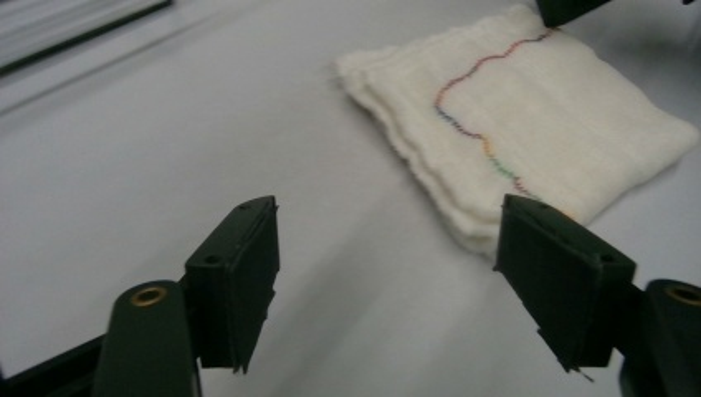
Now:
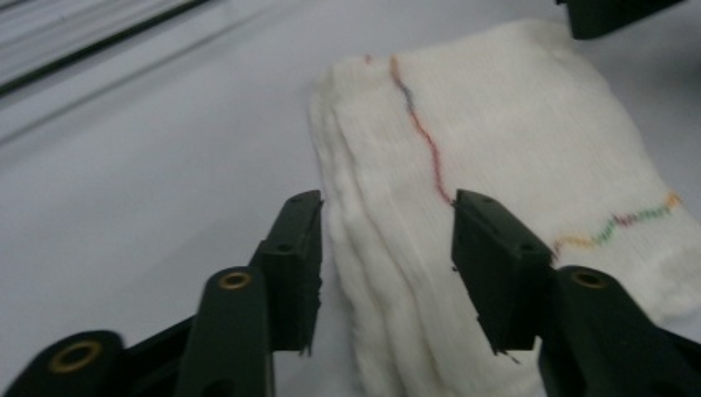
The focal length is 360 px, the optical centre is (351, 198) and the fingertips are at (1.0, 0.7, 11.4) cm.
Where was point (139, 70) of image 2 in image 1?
[91, 70]
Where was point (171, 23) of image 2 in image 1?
[120, 31]
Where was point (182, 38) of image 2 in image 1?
[132, 42]
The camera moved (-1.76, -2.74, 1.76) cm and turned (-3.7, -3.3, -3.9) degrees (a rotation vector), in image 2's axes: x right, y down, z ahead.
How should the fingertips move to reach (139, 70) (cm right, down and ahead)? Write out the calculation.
Match in image 1: (91, 70)
Lens distortion: small
Corrected for the turn = (91, 70) rotated by (3.7, 3.3, 3.9) degrees = (125, 32)
Disparity in y = 32 - 70 = -38 px
Pixels from centre = 32 - 198 = -166 px
Depth = (focal length · move down - pixels from centre · move ahead) / disparity = (360 · (-2.74) - (-166) · 1.76) / (-38) = (-986.4 - (-292.16)) / (-38) = -694.24 / (-38) = 18.3 cm
Right of the camera ≈ -10.9 cm
Down from the camera ≈ -6.6 cm
From the fingertips = (right, down, depth) - fingertips = (-10.9, -6.6, 18.3) - (1.0, 0.7, 11.4) = (-11.9, -7.3, 6.9) cm
Would closing now pinch that exact spot? no
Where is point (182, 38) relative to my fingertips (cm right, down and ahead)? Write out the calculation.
Match in image 1: (132, 42)
Lens distortion: small
Corrected for the turn = (132, 42) rotated by (3.7, 3.3, 3.9) degrees = (165, 5)
Disparity in y = 5 - 38 = -33 px
Pixels from centre = 5 - 198 = -193 px
Depth = (focal length · move down - pixels from centre · move ahead) / disparity = (360 · (-2.74) - (-193) · 1.76) / (-33) = (-986.4 - (-339.68)) / (-33) = -646.72 / (-33) = 19.6 cm
Right of the camera = (x - centre x) · depth / focal length = (182 - 351) · 19.6 / 360 = -9.2 cm
Down from the camera = (y - centre y) · depth / focal length = (38 - 198) · 19.6 / 360 = -8.7 cm
From the fingertips = (right, down, depth) - fingertips = (-9.2, -8.7, 19.6) - (1.0, 0.7, 11.4) = (-10.2, -9.4, 8.2) cm
Would closing now pinch that exact spot? no
